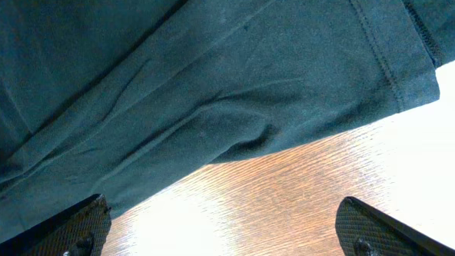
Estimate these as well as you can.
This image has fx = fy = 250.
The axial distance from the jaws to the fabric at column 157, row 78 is 0.130 metres.
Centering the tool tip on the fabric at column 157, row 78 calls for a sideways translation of 0.055 metres to the left.
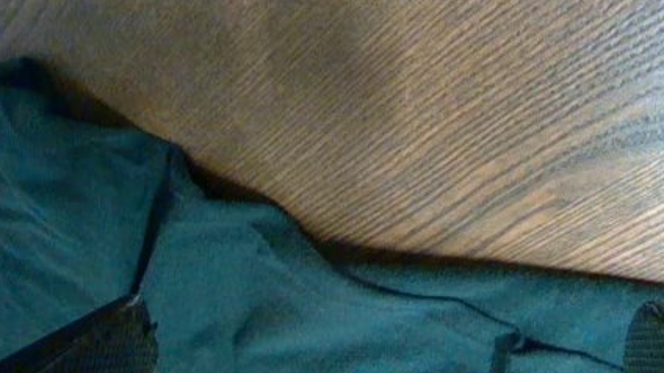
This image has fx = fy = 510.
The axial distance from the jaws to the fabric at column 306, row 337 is 0.089 metres.
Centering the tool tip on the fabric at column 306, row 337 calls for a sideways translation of 0.036 metres to the left.
